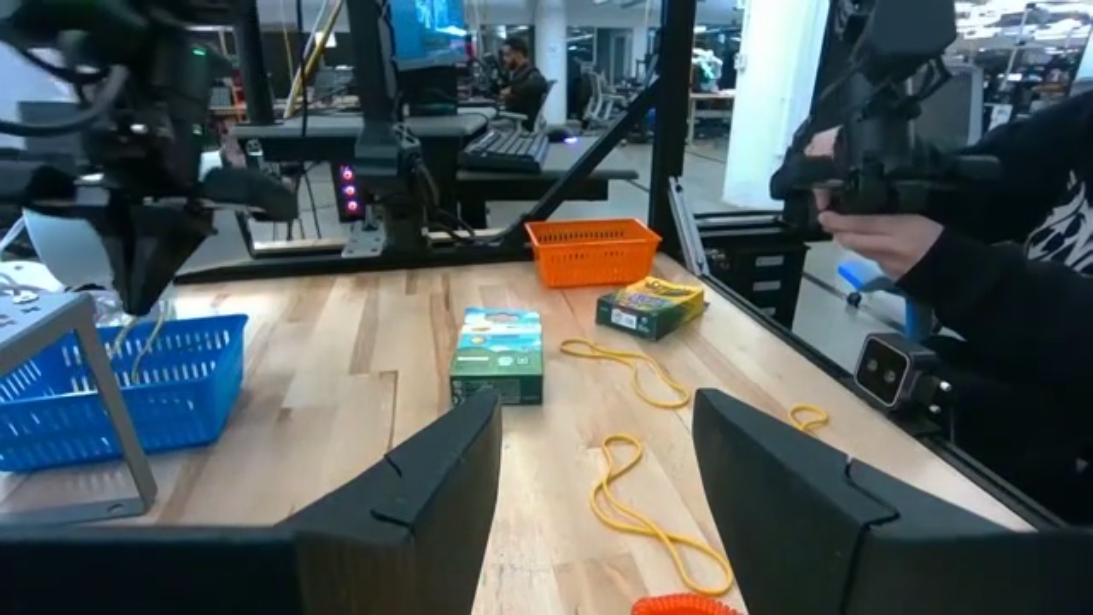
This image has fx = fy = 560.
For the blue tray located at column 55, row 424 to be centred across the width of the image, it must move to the right.
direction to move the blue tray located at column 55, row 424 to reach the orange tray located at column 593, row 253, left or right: right
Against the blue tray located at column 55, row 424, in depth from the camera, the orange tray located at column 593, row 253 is farther.
